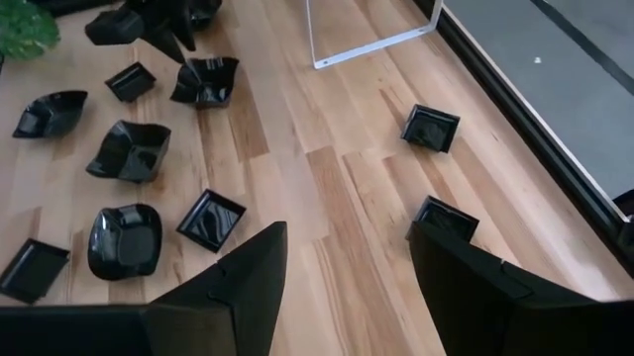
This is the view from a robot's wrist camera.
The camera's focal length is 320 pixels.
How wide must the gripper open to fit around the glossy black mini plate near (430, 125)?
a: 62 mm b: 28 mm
a: 62 mm
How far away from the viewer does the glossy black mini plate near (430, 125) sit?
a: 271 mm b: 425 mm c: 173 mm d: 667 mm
b: 425 mm
